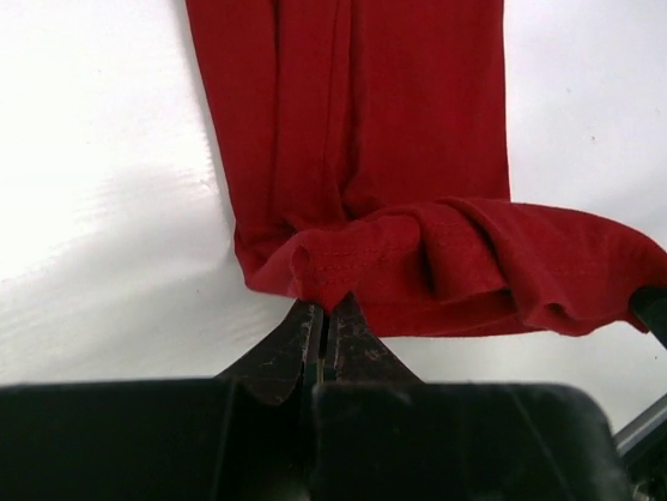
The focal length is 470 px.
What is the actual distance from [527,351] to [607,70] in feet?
0.76

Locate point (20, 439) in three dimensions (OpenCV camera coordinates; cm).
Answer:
(-2.2, 1.3, 3.3)

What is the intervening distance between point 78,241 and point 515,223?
186mm

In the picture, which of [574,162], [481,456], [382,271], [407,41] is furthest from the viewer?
[574,162]

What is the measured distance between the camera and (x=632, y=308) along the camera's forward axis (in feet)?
0.68

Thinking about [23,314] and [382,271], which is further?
[23,314]

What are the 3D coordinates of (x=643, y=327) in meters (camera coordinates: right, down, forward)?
(0.147, 0.037, 0.214)

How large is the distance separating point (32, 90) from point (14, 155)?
0.03 metres

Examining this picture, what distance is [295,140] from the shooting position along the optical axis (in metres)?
0.24

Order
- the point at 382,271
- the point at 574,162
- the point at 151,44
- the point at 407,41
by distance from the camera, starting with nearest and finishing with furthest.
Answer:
the point at 382,271, the point at 151,44, the point at 407,41, the point at 574,162

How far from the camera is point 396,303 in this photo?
0.16 m

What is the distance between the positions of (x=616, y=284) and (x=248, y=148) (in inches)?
7.09

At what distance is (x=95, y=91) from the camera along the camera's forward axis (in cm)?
21.4

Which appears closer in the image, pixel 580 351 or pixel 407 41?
pixel 407 41

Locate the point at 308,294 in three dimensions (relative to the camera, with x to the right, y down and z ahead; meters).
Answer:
(-0.007, 0.012, 0.129)

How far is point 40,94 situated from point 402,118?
0.18m

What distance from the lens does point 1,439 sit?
0.03 metres

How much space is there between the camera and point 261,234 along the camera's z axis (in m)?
0.23

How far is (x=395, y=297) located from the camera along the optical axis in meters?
0.16

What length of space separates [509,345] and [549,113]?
0.17m

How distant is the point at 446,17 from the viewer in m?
0.28

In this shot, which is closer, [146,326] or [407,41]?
[146,326]

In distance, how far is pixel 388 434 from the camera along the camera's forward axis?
0.03 metres
